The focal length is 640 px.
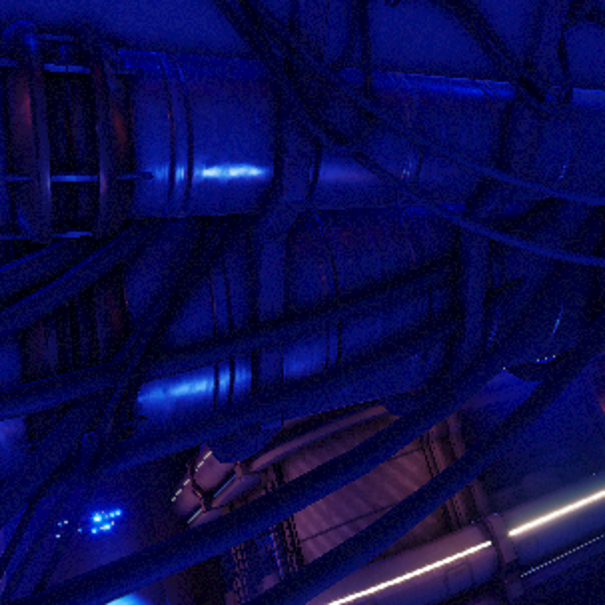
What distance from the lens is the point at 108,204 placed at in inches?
124

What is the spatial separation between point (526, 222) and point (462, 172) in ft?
3.98

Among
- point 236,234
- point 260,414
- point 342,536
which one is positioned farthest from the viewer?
point 342,536

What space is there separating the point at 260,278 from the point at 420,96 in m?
1.44

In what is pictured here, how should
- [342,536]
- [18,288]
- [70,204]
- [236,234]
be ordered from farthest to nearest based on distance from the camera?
[342,536], [236,234], [18,288], [70,204]

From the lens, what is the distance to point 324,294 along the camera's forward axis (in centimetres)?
422

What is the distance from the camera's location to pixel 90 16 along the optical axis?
3.42m

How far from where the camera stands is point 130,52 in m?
3.26

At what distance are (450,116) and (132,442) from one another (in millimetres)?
2524

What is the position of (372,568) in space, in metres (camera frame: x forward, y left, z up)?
(14.50, -1.66, -5.71)

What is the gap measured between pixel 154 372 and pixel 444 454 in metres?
13.4

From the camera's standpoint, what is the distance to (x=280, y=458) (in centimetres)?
1702

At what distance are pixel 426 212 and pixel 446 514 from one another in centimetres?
1219

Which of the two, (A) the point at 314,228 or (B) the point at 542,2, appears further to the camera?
(A) the point at 314,228

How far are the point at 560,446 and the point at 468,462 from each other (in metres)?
15.3

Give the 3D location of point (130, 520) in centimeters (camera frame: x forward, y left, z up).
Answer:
(2622, 591, -782)

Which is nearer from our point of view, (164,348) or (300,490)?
(300,490)

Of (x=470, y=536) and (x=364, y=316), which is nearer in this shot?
(x=364, y=316)

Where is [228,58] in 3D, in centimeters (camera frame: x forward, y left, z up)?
(352, 38, 134)

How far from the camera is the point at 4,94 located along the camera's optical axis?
2.92 m

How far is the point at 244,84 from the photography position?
333 centimetres

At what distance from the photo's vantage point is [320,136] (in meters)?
2.81

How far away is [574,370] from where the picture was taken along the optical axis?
14.2 ft
